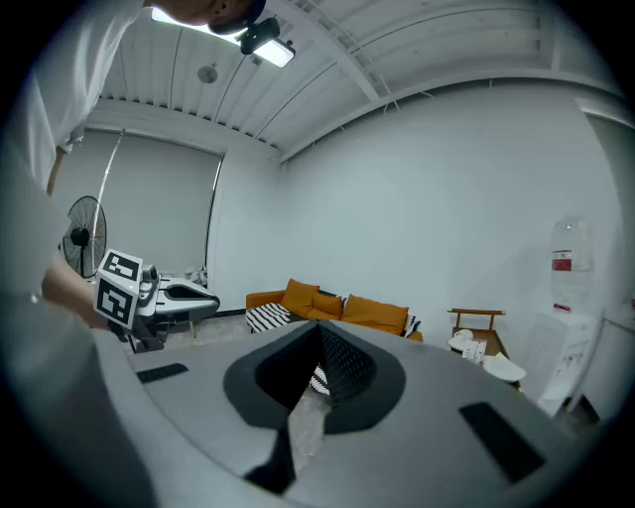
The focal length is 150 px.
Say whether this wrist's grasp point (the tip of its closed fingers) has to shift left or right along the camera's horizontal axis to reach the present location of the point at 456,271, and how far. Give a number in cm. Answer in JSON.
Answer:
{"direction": "right", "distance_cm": 103.0}

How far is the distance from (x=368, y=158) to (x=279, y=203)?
190.6 cm

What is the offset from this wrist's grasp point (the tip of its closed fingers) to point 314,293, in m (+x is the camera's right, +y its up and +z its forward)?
(-0.053, -0.433, 1.570)

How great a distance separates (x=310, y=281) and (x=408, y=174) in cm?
167.6

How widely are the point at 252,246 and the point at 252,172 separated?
1.389 metres

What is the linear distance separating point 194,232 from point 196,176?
96.3 cm

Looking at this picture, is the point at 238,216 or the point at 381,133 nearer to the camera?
the point at 381,133

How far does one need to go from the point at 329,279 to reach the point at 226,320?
1778 mm

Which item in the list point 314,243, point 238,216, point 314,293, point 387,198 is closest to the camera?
point 387,198

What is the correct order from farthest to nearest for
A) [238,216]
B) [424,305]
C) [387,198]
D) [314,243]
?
1. [238,216]
2. [314,243]
3. [387,198]
4. [424,305]

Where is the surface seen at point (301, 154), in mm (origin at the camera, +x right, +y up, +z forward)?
(-345, 1839, 2555)

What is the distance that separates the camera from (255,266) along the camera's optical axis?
2532mm

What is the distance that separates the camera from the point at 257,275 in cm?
255.8

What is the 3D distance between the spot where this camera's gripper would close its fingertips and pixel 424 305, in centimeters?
130.6

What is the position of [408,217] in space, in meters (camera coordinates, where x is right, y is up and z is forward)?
(0.787, 0.292, 1.196)

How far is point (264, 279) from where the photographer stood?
8.659 feet

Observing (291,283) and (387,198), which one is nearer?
(387,198)

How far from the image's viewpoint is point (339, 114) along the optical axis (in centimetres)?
167.5

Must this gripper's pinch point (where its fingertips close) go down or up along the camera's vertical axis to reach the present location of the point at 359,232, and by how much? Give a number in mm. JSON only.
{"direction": "up", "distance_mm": 245}

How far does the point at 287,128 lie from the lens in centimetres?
207.7

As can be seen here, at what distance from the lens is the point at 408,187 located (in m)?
1.203

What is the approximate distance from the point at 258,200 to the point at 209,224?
0.947 metres

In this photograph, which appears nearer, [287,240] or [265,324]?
[265,324]

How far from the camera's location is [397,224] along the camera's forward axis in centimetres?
126.4

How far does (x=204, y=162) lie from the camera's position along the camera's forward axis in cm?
199.4

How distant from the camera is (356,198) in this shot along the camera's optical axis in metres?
1.610

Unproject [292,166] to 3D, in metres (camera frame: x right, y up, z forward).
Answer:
(-0.536, 1.680, 2.719)
